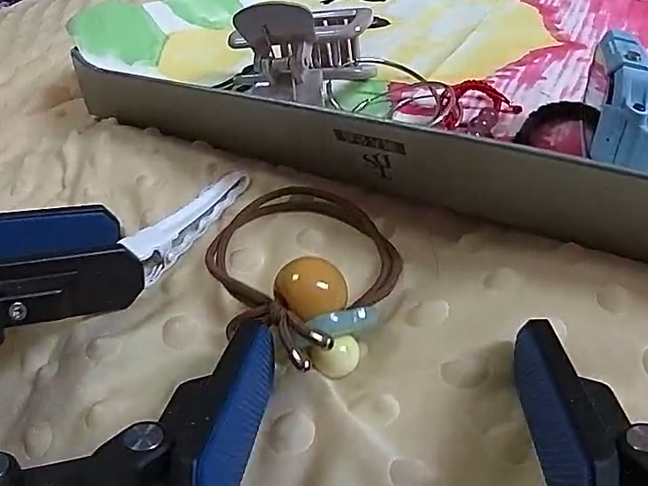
1. Could a parallel gripper set to 0.03 m close around the yellow bead @ (308, 285)? Answer yes or no.
yes
2. What depth does the camera see the yellow bead @ (308, 285) at? Reply in plain English.
Maybe 0.13 m.
